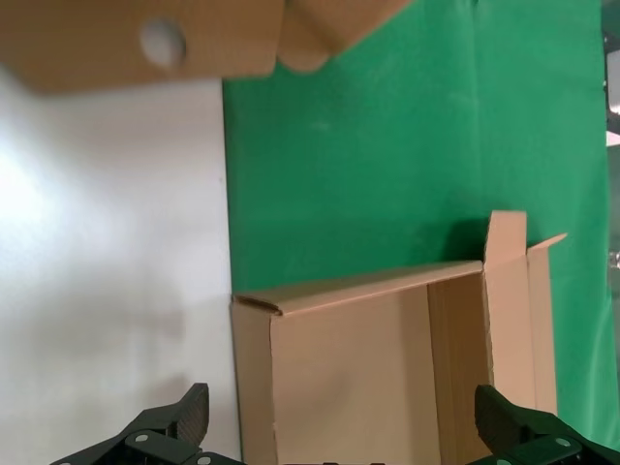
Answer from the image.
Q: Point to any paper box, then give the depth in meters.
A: (x=359, y=378), 0.278 m
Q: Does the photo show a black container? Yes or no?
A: No.
